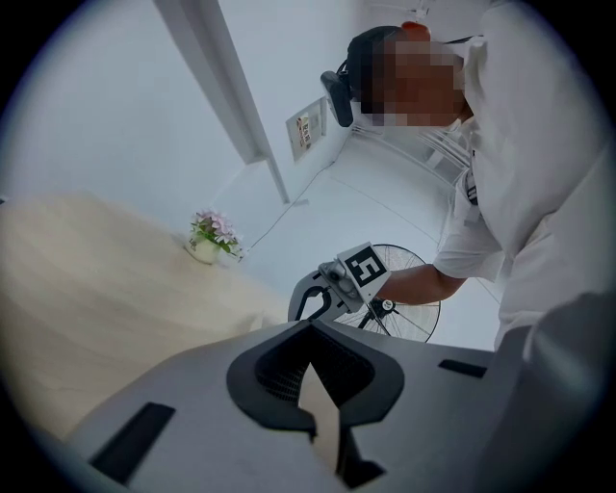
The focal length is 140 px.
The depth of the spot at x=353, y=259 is 211 millimeters.
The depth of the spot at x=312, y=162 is 1454 millimeters.
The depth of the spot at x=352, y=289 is 210 millimeters.
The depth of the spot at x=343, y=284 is 213 millimeters.
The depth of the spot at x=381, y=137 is 1638 millimeters.
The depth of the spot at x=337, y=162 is 1669 millimeters.
